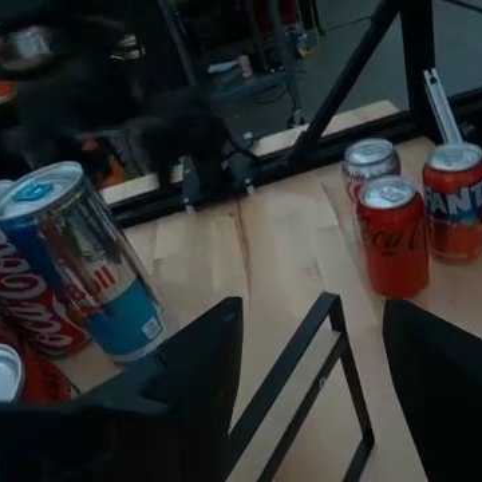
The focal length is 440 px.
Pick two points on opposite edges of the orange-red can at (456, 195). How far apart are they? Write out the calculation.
Actual span ≈ 12.5 cm
Endpoints: (456, 143), (456, 260)
Span in the image = 260 − 143 = 117 px
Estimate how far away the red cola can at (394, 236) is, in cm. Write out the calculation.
Actual span ≈ 5.9 cm
Endpoints: (364, 240), (425, 234)
Span in the image = √((425 − 364)² + (240 − 234)²) = 61 px
Distance = focal length × actual span ÷ span in the image = 440 × 5.9 ÷ 61 = 42.6 cm
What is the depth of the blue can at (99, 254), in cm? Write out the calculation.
Actual span ≈ 4.7 cm
Endpoints: (55, 287), (124, 236)
Span in the image = √((124 − 55)² + (287 − 236)²) = 86 px
Distance = focal length × actual span ÷ span in the image = 440 × 4.7 ÷ 86 = 24.0 cm
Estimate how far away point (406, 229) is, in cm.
40.6
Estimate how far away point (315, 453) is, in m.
0.36
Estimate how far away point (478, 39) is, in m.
3.21
